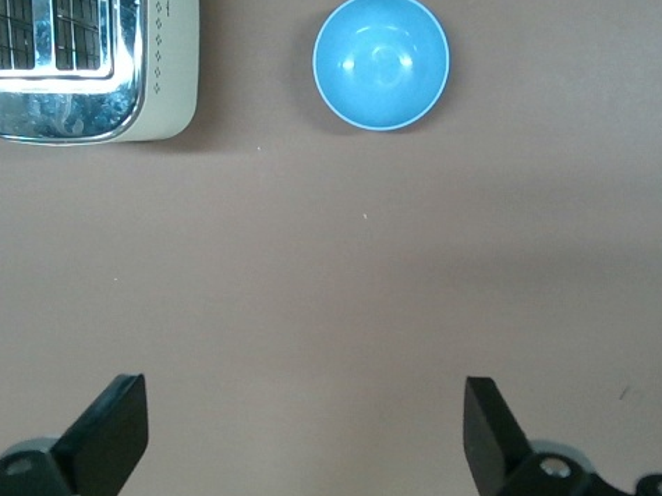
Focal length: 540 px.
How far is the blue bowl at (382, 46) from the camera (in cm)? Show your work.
True span: about 13.7 cm
Edges: (314, 61), (449, 61)
Span in pixels = 449 - 314 = 135 px
Distance from the camera = focal length * true span / span in pixels = 540 * 13.7 / 135 = 54.8 cm
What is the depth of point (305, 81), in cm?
59.0
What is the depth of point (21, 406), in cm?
64.4
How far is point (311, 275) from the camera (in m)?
0.616
